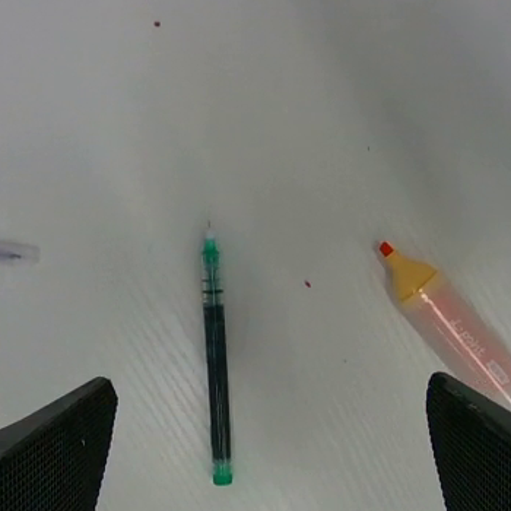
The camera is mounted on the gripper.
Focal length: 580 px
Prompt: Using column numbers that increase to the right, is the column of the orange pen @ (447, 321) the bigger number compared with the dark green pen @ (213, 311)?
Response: yes

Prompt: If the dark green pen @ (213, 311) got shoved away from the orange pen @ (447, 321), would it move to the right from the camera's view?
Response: no

